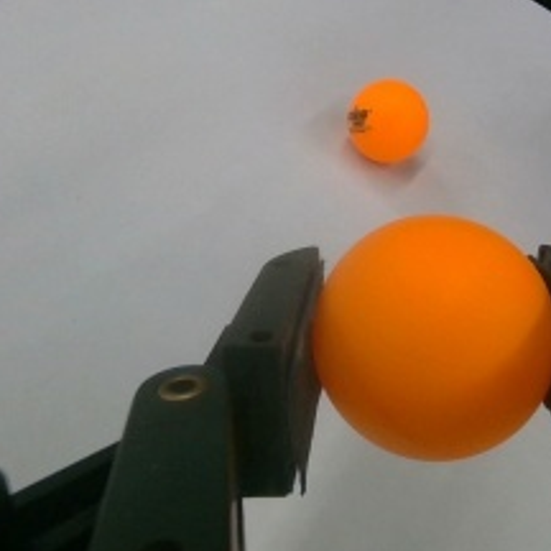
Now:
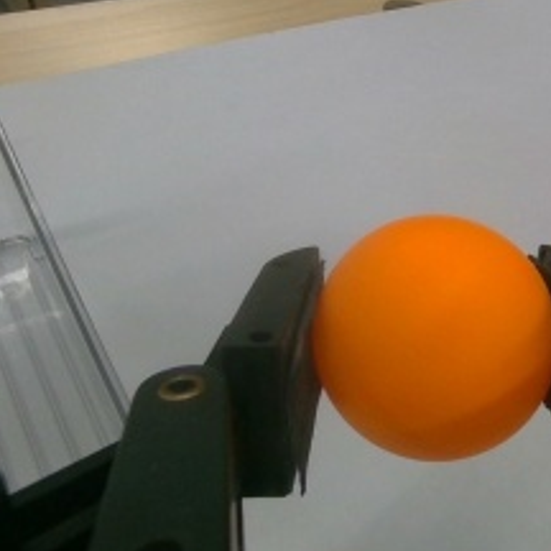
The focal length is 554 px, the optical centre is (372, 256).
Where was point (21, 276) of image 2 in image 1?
out of view
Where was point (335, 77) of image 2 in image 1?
out of view
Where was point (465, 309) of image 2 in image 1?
moved
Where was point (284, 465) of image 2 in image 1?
on the gripper
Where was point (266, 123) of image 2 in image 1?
out of view
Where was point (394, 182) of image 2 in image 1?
out of view
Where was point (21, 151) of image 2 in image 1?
out of view
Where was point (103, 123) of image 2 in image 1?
out of view
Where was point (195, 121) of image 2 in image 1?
out of view
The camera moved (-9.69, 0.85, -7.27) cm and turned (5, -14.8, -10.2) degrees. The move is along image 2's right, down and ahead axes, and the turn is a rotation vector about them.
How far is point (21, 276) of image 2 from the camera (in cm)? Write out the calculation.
Match in image 1: out of view, so can't triangulate
Depth ~ 22.8 cm
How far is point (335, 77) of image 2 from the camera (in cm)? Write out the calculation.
Match in image 1: out of view, so can't triangulate
Depth ~ 35.8 cm
